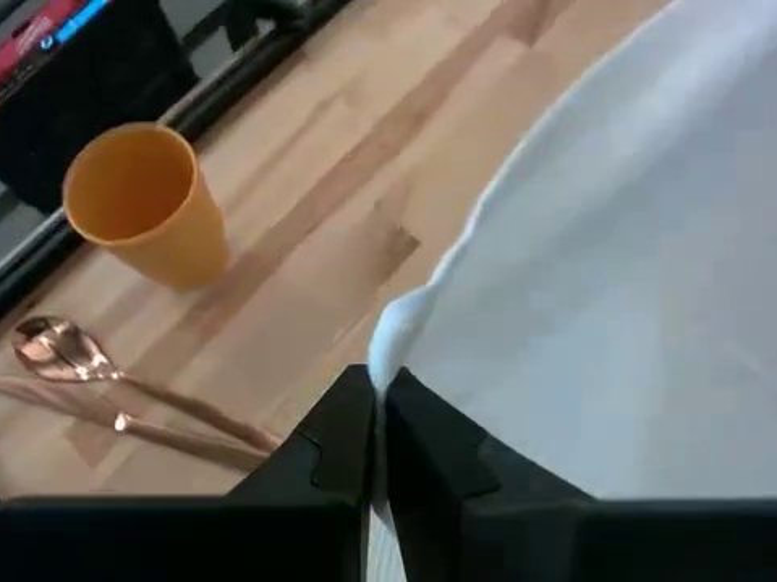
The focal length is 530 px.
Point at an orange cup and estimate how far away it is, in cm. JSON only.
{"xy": [144, 210], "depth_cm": 34.7}
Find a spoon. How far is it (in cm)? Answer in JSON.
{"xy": [60, 354], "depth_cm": 35.0}
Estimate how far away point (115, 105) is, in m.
1.22
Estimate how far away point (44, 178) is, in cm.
117.5
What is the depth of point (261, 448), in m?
0.33
